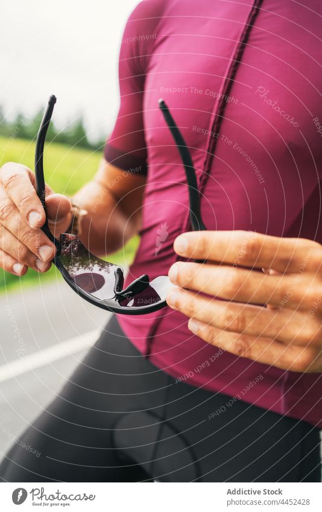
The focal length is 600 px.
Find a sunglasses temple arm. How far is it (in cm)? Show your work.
Location: (40, 164)
Endpoints: (50, 97), (57, 248)
Size in the image = √((57 − 50)² + (248 − 97)²) = 151 px
True size ≈ 10.0 cm
Depth = focal length × true size / size in the image = 600 × 10.0 / 151 = 39.7 cm
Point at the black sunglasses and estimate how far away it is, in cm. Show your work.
Location: (102, 271)
Endpoints: (53, 96), (114, 311)
Size in the image = √((114 − 53)² + (311 − 96)²) = 223 px
True size ≈ 15.7 cm
Depth = focal length × true size / size in the image = 600 × 15.7 / 223 = 42.2 cm
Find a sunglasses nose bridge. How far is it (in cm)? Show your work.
Location: (133, 287)
Endpoints: (115, 295), (149, 279)
Size in the image = √((149 − 115)² + (295 − 279)²) = 38 px
True size ≈ 2.6 cm
Depth = focal length × true size / size in the image = 600 × 2.6 / 38 = 41.1 cm
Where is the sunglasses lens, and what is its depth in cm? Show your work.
Location: (107, 278)
Endpoints: (60, 254), (163, 301)
Size in the image = √((163 − 60)² + (301 − 254)²) = 113 px
True size ≈ 8.0 cm
Depth = focal length × true size / size in the image = 600 × 8.0 / 113 = 42.5 cm
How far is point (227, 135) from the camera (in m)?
0.454
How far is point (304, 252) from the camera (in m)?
0.385
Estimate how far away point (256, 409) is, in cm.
46.4
